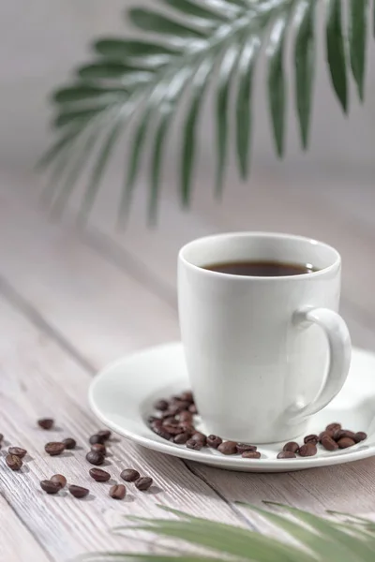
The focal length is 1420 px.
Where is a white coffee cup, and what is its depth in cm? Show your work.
Location: (261, 335)
Edges: (253, 232), (270, 440)
Apparent size = sqrt((270 - 253)^2 + (440 - 232)^2) = 209 px
Physical size ≈ 10.5 cm
Distance = focal length * physical size / apparent size = 1420 * 10.5 / 209 = 71.3 cm
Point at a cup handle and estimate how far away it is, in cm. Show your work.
Location: (335, 358)
Edges: (318, 411), (331, 310)
Apparent size = sqrt((331 - 318)^2 + (411 - 310)^2) = 102 px
Physical size ≈ 5.0 cm
Distance = focal length * physical size / apparent size = 1420 * 5.0 / 102 = 69.6 cm
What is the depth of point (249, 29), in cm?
91.1
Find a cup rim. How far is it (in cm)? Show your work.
Location: (259, 234)
Edges: (178, 253), (339, 257)
Apparent size = sqrt((339 - 178)^2 + (257 - 253)^2) = 161 px
Physical size ≈ 8.4 cm
Distance = focal length * physical size / apparent size = 1420 * 8.4 / 161 = 74.1 cm
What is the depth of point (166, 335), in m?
0.926
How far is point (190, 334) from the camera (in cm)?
72.8
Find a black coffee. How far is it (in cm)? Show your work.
Location: (261, 269)
Edges: (203, 268), (317, 270)
Apparent size = sqrt((317 - 203)^2 + (270 - 268)^2) = 114 px
Physical size ≈ 6.0 cm
Distance = focal length * physical size / apparent size = 1420 * 6.0 / 114 = 74.7 cm
